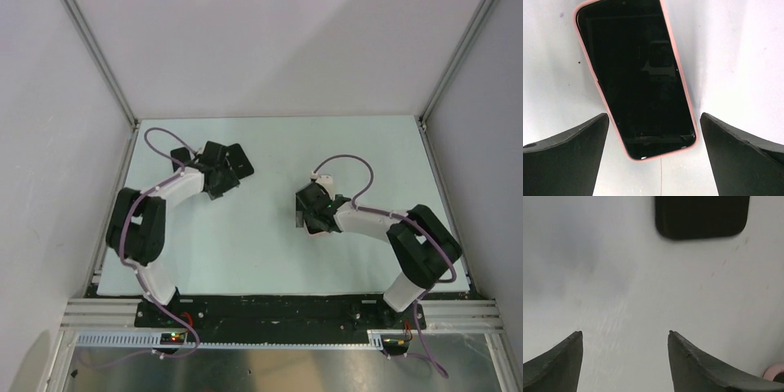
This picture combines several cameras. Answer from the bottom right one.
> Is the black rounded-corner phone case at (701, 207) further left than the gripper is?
no
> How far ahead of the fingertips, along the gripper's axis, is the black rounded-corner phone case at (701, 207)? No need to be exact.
0.08 metres in the pointing direction.
